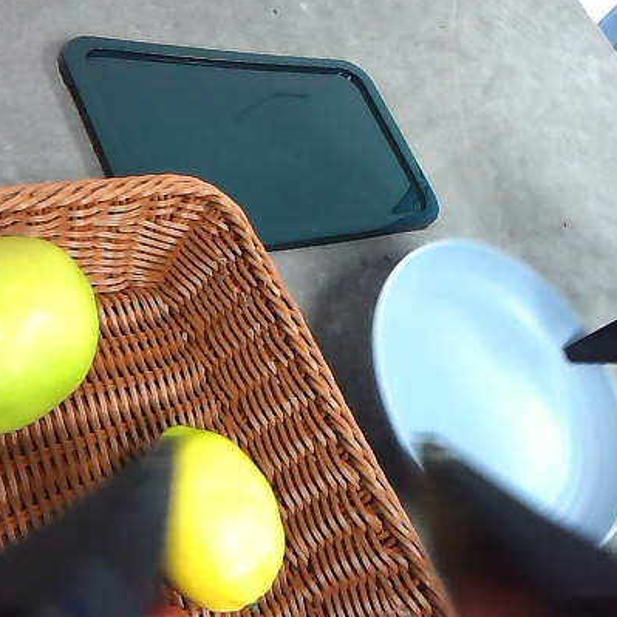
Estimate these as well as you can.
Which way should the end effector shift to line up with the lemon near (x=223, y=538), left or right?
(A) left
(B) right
A

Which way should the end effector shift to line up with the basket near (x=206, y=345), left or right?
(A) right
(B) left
B

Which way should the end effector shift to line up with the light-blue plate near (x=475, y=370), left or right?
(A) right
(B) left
A

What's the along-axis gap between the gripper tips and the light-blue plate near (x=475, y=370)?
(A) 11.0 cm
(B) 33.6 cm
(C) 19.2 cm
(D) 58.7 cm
B

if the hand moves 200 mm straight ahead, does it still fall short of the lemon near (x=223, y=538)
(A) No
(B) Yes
A

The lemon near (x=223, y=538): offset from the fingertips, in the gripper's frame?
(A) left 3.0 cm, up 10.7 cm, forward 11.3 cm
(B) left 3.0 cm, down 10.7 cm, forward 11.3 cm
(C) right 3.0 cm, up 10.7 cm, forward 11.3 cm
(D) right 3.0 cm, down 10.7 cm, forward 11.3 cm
B

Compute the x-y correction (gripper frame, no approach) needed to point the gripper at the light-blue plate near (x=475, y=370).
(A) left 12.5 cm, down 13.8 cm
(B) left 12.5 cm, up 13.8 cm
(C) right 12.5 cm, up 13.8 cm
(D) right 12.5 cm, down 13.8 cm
D

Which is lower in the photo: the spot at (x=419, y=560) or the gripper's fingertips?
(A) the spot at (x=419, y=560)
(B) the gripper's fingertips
A

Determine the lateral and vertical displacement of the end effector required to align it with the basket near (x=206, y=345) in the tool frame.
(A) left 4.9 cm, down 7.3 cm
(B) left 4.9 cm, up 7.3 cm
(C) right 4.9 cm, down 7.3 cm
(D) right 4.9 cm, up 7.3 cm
A

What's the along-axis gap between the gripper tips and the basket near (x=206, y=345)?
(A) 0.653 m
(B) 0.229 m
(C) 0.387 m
B

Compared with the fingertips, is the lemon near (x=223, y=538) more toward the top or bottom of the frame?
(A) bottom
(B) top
A

